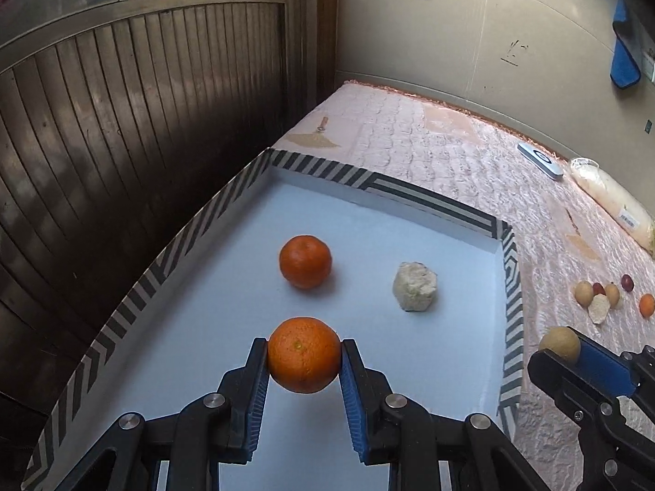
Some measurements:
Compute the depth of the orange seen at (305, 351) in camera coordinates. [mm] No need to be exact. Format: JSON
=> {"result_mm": 103}
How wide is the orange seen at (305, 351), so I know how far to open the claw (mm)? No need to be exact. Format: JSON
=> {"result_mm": 29}
